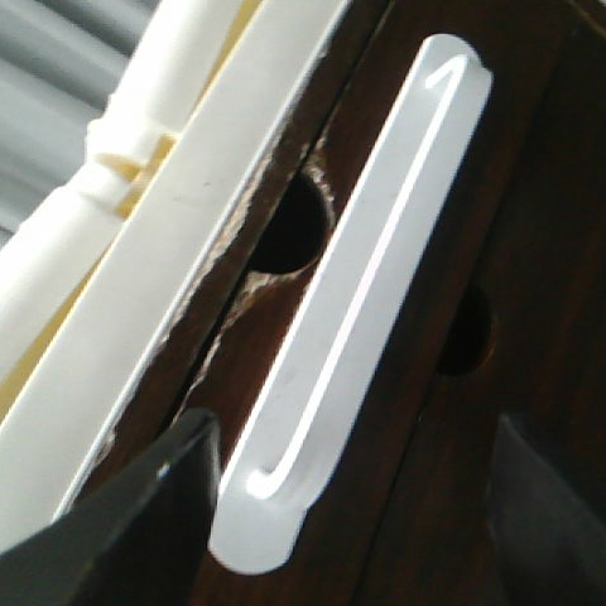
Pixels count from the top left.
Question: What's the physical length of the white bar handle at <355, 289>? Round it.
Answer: 19 centimetres

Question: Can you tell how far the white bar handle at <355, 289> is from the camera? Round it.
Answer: 20 centimetres

